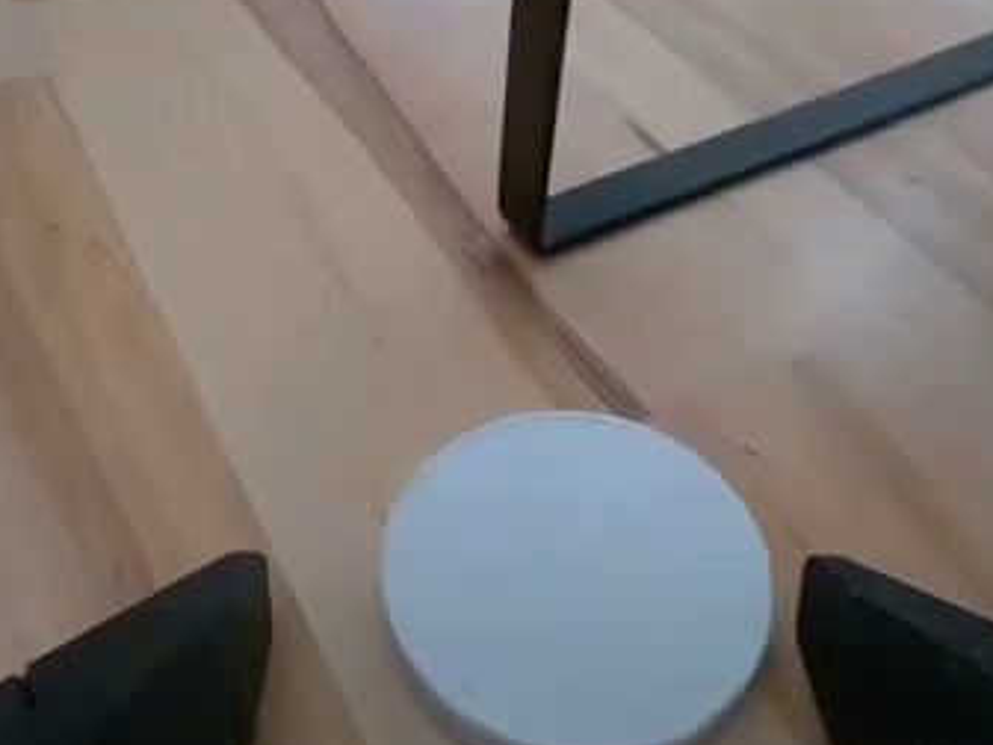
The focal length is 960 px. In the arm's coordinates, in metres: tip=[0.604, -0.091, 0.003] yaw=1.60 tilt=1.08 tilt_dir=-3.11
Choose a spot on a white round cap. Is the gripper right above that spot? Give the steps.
White round cap: at (574, 557)
Spot straight below the gripper: (546, 597)
Offset right in the picture ≈ 0.004 m
Offset up in the picture ≈ 0.006 m
Picture right, in the arm's axes = (cos(yaw), sin(yaw)) = (cos(1.60), sin(1.60)) = (-0.029, 1.000)
Picture up, in the arm's axes = (-sin(yaw), cos(yaw)) = (-1.000, -0.029)
Move = offset right × picture right + offset up × picture up = 0.004 × (-0.029, 1.000) + 0.006 × (-1.000, -0.029) = (-0.006, 0.004) m
New position = tip + move = (0.604, -0.091) + (-0.006, 0.004) = (0.598, -0.087) m
Length of the move = √((-0.006)² + 0.004²) = 0.007 m
Lined up (within 0.02 m)? 0.007 < 0.02, so yes
